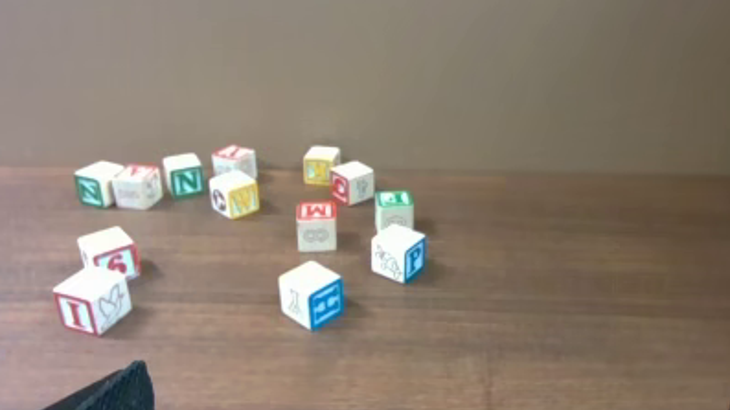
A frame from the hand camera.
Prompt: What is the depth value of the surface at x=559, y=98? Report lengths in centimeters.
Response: Roughly 59.7 cm from the viewpoint.

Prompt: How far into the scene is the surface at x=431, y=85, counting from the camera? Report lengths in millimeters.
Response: Roughly 600 mm.

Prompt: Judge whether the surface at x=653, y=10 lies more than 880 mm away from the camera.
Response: No.

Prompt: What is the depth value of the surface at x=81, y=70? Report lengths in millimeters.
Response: Around 615 mm.

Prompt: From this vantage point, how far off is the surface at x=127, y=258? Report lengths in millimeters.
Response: 459 mm or so.

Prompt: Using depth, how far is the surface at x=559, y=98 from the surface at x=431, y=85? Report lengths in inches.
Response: My estimate is 5.3 in.

